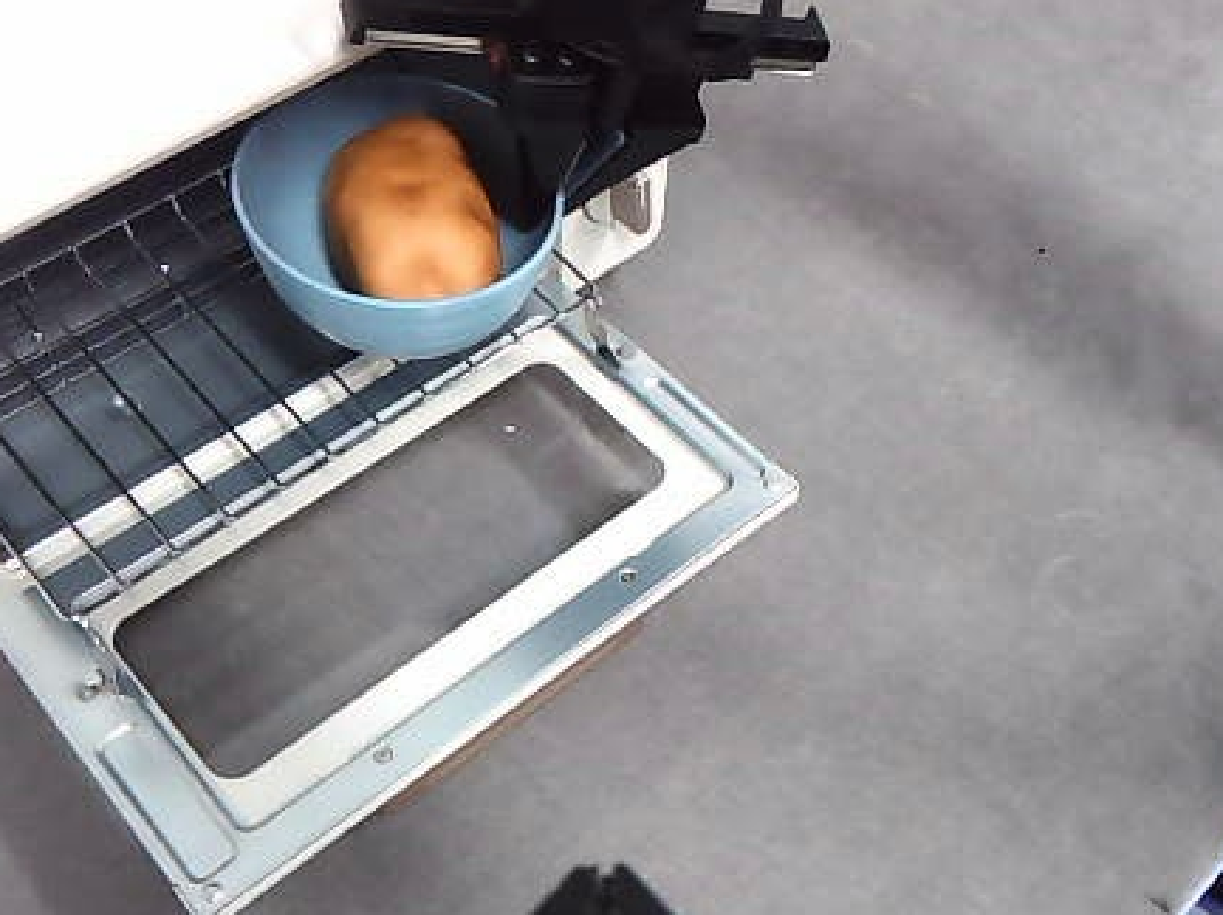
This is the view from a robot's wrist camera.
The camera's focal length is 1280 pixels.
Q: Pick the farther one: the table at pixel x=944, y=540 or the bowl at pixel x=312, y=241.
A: the table
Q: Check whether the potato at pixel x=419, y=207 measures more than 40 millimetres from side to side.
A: yes
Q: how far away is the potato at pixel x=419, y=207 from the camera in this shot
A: approx. 46.7 centimetres
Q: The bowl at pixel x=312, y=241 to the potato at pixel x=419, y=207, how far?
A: approx. 5.3 centimetres
